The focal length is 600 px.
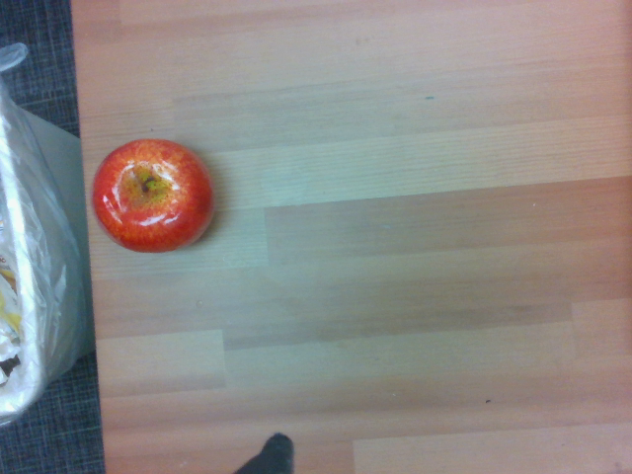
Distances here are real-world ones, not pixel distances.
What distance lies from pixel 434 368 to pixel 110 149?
0.287m

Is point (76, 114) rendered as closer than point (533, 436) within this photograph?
No

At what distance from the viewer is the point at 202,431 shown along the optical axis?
0.438m

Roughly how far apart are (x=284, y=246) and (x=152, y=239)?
0.326 feet

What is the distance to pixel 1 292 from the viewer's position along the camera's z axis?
0.533 m

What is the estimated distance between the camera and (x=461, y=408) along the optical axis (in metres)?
0.432

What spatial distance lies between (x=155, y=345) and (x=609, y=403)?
0.328 metres

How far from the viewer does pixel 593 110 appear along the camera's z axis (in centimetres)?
43.6

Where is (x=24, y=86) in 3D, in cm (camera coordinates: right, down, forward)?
(-45.4, -22.4, 93.7)

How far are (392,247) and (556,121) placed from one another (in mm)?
149

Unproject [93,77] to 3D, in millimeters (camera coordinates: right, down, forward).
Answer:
(-167, -114, 449)

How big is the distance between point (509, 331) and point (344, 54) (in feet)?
0.769

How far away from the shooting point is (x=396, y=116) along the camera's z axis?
44.1cm

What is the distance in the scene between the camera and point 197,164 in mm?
396

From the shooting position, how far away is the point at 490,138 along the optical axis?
0.438m

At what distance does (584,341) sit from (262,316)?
0.231 meters

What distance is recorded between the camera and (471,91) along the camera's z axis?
440 mm

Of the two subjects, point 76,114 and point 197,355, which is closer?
point 197,355

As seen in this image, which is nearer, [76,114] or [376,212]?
[376,212]

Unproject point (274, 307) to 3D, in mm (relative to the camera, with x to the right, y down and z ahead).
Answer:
(-32, 56, 439)

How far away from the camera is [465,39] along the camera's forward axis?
1.446ft
